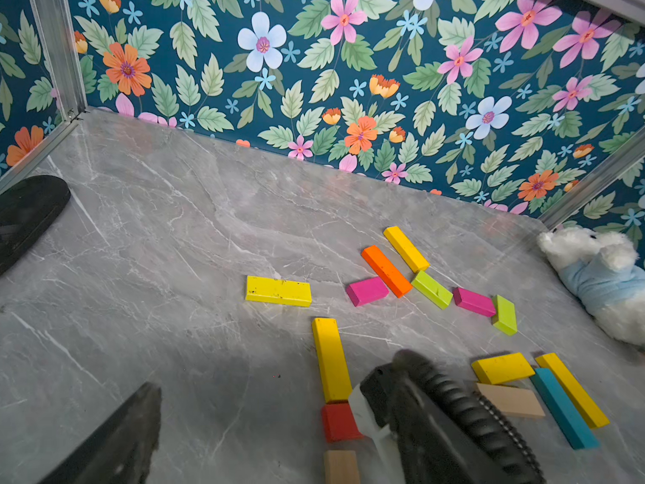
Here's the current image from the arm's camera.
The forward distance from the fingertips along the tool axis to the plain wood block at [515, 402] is 173 millimetres.
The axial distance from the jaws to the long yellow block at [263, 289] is 242 millimetres.
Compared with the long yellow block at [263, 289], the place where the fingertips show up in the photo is lower.
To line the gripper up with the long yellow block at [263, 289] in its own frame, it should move 26 millimetres to the left and 144 millimetres down.
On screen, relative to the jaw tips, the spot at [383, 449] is lower.
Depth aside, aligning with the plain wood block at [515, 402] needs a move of 300 millimetres to the right and 260 millimetres down.
